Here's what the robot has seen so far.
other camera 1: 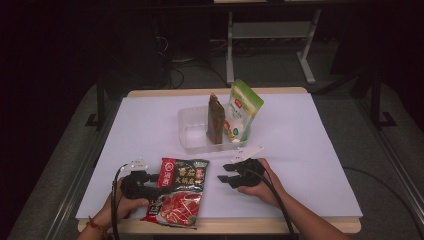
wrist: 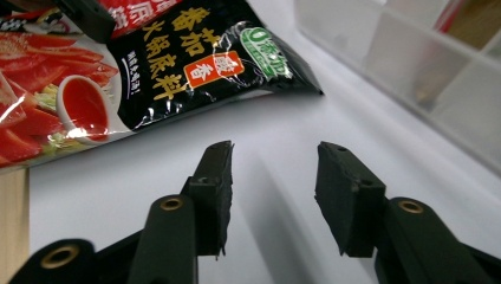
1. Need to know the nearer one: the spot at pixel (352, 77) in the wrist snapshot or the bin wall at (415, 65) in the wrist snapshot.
bin wall at (415, 65) in the wrist snapshot
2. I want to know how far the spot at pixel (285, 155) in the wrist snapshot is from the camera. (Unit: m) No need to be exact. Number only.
0.15
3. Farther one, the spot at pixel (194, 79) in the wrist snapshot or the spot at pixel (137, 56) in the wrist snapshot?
spot at pixel (137, 56) in the wrist snapshot
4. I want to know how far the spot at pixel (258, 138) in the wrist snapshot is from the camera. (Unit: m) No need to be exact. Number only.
0.16
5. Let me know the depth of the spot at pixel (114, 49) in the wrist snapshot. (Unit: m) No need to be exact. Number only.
0.18
